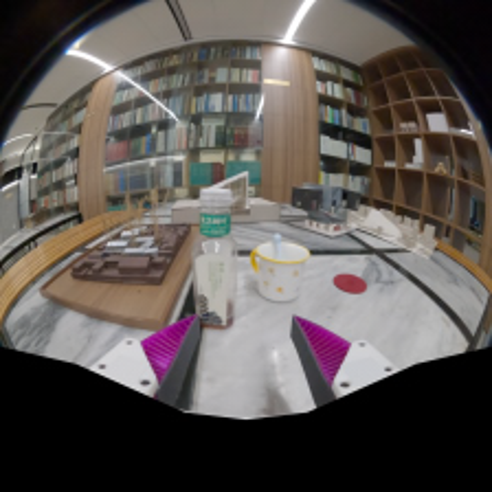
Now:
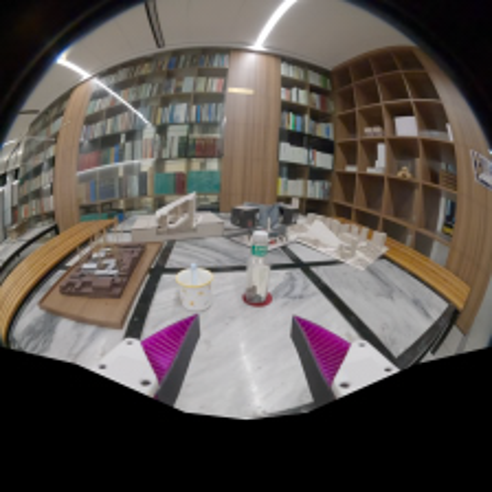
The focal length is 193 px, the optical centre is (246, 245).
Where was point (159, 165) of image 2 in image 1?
[195, 155]
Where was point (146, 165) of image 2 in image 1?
[180, 155]
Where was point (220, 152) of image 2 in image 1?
[260, 143]
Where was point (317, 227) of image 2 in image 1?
[375, 216]
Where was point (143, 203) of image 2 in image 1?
[178, 194]
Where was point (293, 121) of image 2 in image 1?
[331, 115]
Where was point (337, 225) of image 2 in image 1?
[391, 216]
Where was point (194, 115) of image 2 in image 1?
[231, 104]
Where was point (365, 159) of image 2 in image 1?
[403, 154]
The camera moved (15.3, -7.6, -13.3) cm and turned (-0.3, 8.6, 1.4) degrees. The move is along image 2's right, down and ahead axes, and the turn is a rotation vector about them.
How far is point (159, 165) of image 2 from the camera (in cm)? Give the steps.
Same point in image 1: (195, 155)
Lens distortion: too large to triangulate
Depth: about 218.7 cm
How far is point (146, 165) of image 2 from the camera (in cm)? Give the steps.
Same point in image 1: (180, 155)
Lens distortion: too large to triangulate
Depth: about 213.0 cm
